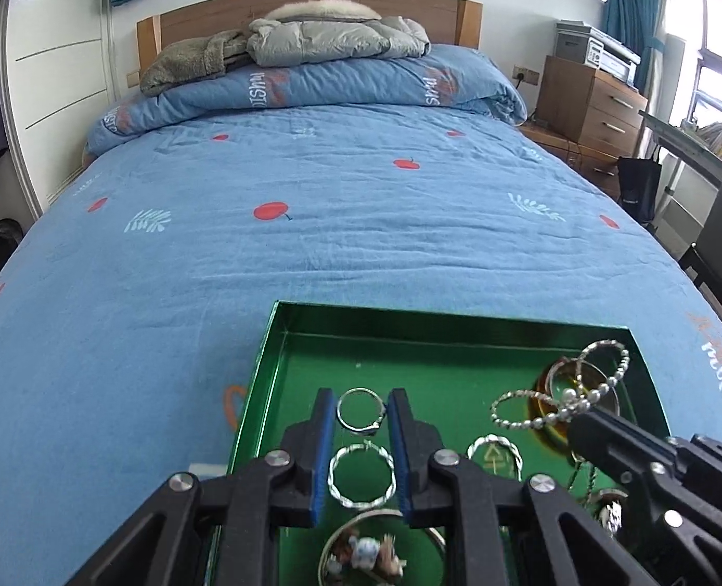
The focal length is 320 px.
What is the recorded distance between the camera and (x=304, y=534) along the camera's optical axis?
5.30 inches

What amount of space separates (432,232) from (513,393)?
0.208 metres

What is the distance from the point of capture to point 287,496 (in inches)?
2.71

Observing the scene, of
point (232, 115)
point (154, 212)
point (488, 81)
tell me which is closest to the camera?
point (154, 212)

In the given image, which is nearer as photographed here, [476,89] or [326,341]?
[326,341]

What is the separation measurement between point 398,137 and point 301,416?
1.964 ft

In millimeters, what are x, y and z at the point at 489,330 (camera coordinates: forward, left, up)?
(222, -95, -27)

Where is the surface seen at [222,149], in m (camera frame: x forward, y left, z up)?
(0.564, 0.280, 0.298)

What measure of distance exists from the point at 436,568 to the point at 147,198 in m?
0.574

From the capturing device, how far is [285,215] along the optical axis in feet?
1.188

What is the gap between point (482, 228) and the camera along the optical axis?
371mm

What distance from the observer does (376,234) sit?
34.2 cm

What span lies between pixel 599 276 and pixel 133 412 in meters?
0.502

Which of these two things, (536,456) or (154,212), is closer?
(536,456)

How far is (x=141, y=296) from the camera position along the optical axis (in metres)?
0.262

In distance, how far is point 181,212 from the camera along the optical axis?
0.375 metres

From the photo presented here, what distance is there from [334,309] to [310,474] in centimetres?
15.0

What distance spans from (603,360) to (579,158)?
4.895 feet

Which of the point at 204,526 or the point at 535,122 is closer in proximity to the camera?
the point at 204,526

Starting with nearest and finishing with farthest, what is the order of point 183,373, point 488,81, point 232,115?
point 183,373, point 232,115, point 488,81

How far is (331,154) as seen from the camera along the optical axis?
1.718 ft

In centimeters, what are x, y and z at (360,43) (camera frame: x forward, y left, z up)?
(76.3, 0.2, 77.0)

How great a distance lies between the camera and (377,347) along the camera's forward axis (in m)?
0.229
